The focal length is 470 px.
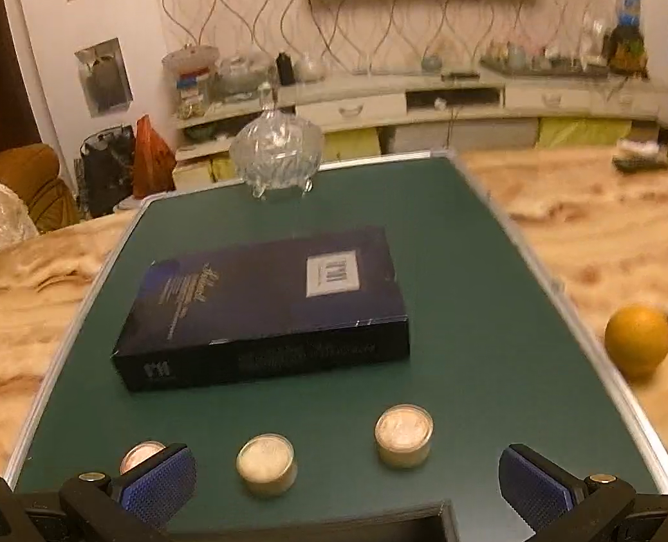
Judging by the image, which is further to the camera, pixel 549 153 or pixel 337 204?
pixel 549 153

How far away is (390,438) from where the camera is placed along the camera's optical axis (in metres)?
0.327

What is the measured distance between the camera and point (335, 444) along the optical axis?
35.7cm

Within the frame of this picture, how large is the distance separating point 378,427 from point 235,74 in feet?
6.358

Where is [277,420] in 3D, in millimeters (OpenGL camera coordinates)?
(-47, -123, -383)

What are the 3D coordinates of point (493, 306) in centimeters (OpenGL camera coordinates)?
(16.2, -3.4, -46.9)

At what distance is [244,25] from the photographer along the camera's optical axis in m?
2.032

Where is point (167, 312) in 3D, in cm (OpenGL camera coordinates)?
(-16.3, -3.8, -45.0)

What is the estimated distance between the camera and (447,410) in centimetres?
36.9

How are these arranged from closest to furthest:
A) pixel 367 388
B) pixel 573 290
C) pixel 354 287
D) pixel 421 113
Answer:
1. pixel 367 388
2. pixel 354 287
3. pixel 573 290
4. pixel 421 113

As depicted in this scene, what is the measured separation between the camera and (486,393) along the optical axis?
378 millimetres

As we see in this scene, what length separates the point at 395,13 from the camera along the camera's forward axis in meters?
2.051

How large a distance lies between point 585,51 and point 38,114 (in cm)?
284.7

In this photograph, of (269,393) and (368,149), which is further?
(368,149)

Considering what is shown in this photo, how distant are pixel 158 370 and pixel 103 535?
1.241 ft

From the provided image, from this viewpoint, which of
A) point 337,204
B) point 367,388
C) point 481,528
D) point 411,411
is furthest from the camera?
point 337,204

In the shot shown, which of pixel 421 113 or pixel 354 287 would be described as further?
pixel 421 113

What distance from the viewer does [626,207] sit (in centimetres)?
65.4

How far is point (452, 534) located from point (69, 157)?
2.547 metres

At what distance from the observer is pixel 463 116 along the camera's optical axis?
2001mm

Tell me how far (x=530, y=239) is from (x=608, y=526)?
1.899 feet

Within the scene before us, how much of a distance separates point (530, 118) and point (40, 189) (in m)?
2.060

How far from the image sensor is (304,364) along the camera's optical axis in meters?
0.418
